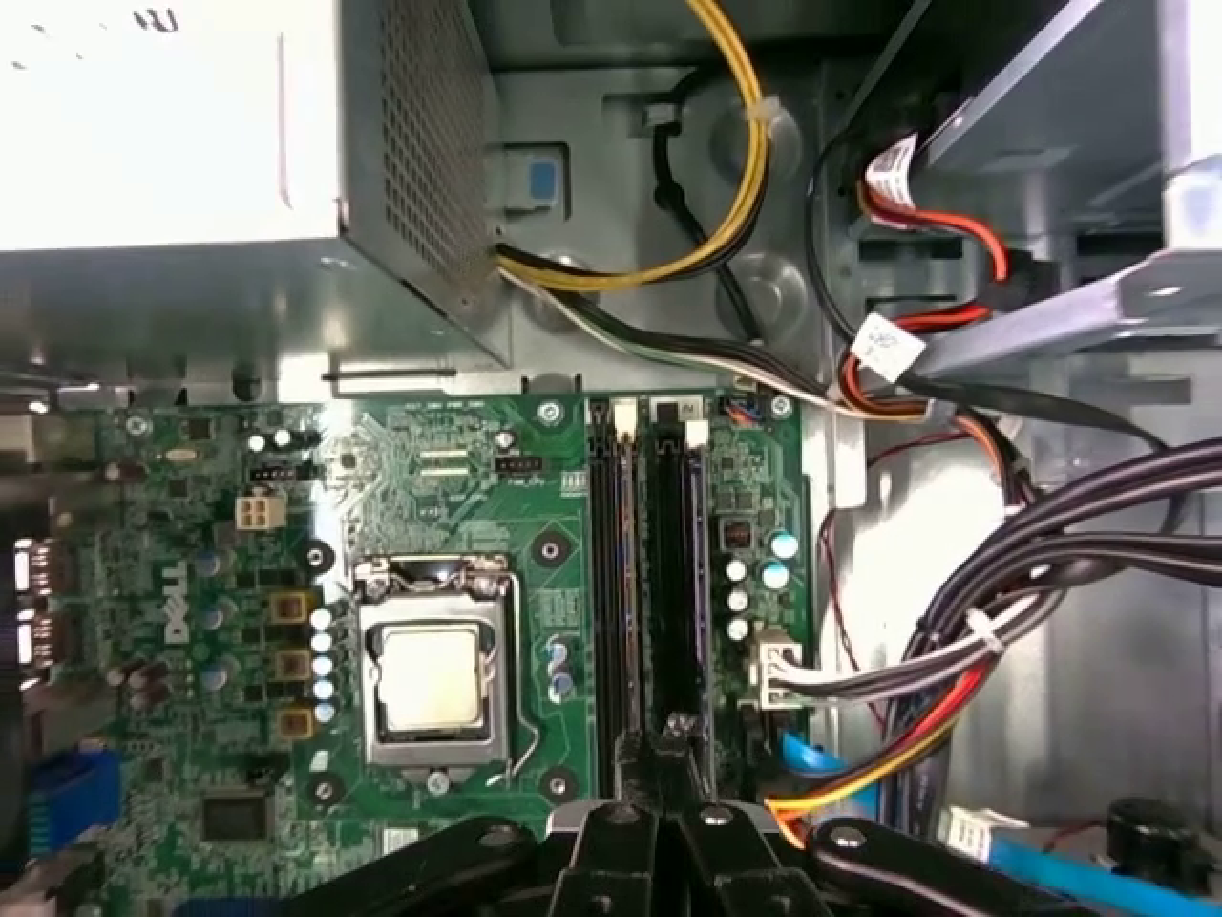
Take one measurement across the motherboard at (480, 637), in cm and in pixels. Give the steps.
Physical size ≈ 24.3 cm
Edge pixels: (42, 670), (811, 613)
Apparent size = √((811 - 42)² + (670 - 613)²) = 771 px
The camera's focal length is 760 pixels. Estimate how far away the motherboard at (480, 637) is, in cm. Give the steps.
Distance = focal length × physical size / apparent size = 760 × 24.3 / 771 = 24.0 cm
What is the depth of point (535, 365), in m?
0.252
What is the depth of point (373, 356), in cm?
21.3
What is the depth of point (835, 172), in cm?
24.4
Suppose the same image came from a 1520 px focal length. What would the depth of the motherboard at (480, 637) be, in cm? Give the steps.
Distance = focal length × physical size / apparent size = 1520 × 24.3 / 771 = 47.9 cm
